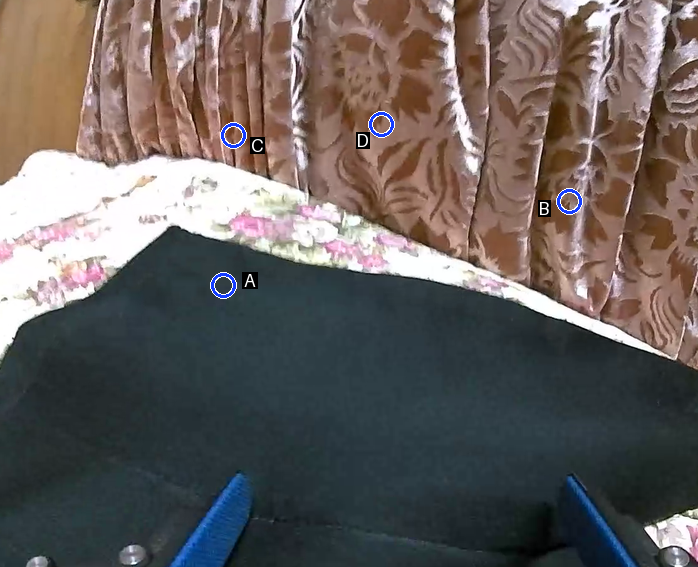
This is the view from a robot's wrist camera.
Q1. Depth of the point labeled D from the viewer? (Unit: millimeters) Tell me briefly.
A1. Depth: 417 mm.

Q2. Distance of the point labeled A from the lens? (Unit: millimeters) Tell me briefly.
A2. Its depth is about 230 mm.

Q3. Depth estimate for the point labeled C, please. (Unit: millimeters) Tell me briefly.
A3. Around 492 mm.

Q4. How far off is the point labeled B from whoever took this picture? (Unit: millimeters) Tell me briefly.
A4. It's 370 mm away.

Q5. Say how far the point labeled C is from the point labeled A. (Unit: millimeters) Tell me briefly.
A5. Best guess: 346 mm.

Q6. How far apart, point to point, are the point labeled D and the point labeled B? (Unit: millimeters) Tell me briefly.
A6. They're about 225 mm apart.

